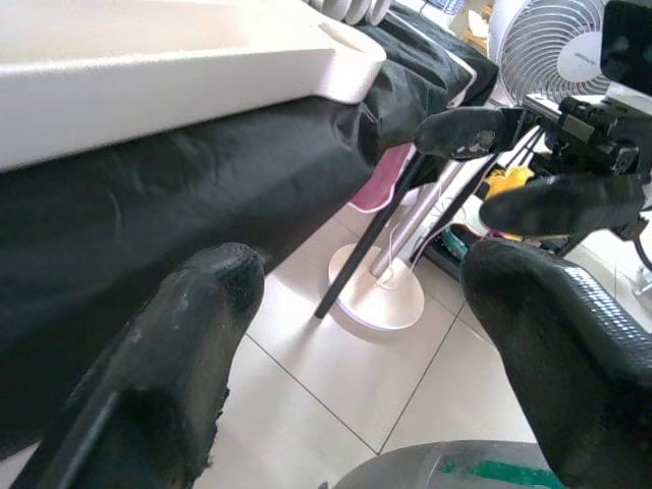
Can you see whether the surface at column 168, row 128 or the surface at column 377, row 57 is farther from the camera?
The surface at column 377, row 57
Estimate, in the real 3D scene, the distance from the surface at column 32, row 243 to the surface at column 211, row 165.
Roughly 0.103 metres
From this vantage point, how far off is the surface at column 272, row 194?
Roughly 0.263 metres
Out of the surface at column 211, row 165 and the surface at column 487, row 294, which one is the farther away?
The surface at column 211, row 165
Let me know the depth of the surface at column 553, row 460.
Roughly 0.071 metres
Tell me if the surface at column 32, row 243 is nearer to the camera than 0.13 metres. Answer yes or no.
No
